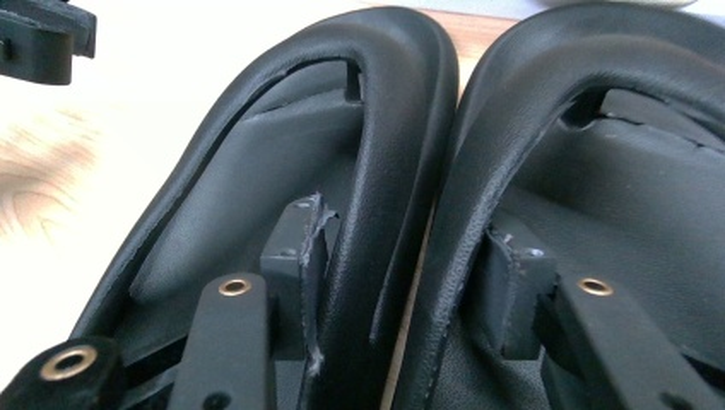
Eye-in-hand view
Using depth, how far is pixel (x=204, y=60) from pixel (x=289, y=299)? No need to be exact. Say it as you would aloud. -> twenty-two centimetres
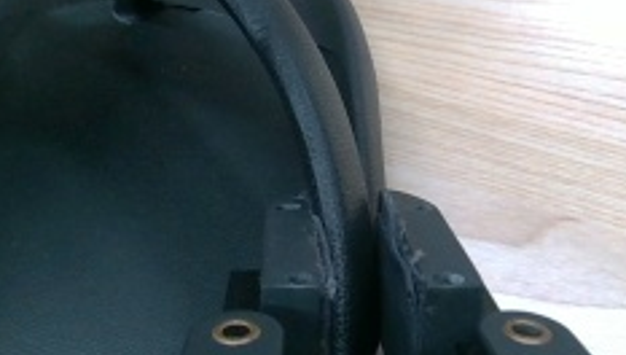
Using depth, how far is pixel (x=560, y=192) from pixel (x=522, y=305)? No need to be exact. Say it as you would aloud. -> four centimetres
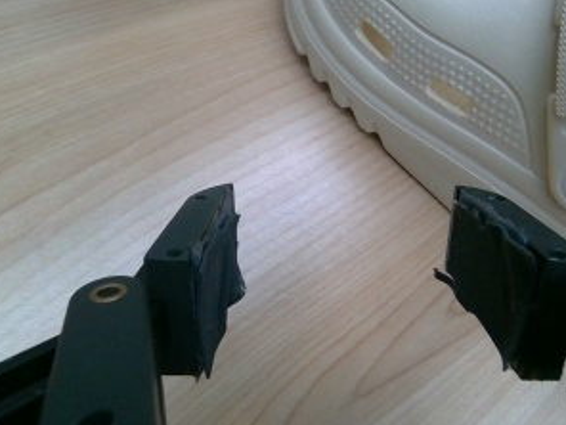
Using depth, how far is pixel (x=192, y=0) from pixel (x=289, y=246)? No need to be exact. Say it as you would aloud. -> twelve centimetres
